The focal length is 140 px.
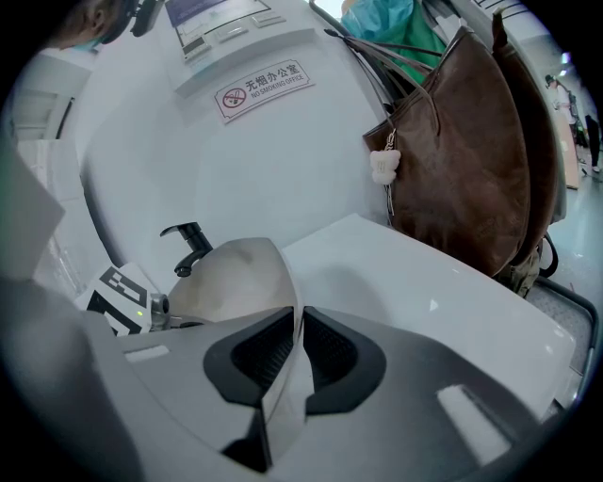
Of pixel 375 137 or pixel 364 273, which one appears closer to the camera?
pixel 364 273

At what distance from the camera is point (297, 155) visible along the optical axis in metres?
0.319

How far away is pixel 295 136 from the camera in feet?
0.996

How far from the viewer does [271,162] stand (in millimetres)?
320

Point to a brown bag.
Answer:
(462, 159)

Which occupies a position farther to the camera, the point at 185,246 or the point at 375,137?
the point at 185,246

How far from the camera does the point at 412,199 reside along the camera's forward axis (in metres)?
0.242

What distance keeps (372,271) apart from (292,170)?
287 mm

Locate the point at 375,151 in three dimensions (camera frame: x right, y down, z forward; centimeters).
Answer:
(18.6, -22.2, 29.6)

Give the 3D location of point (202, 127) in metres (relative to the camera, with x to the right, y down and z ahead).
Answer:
(-0.259, -0.299, 0.273)

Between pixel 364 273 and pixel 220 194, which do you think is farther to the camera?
pixel 220 194

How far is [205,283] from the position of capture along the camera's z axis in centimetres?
25.5

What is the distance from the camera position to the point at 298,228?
1.226ft

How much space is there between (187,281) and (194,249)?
6.9 cm

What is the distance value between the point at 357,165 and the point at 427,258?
29.0cm

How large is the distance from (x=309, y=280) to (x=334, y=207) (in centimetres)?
21.9

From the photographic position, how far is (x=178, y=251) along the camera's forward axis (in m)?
0.364

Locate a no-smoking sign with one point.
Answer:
(262, 87)

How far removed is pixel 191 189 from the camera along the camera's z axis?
32.0cm
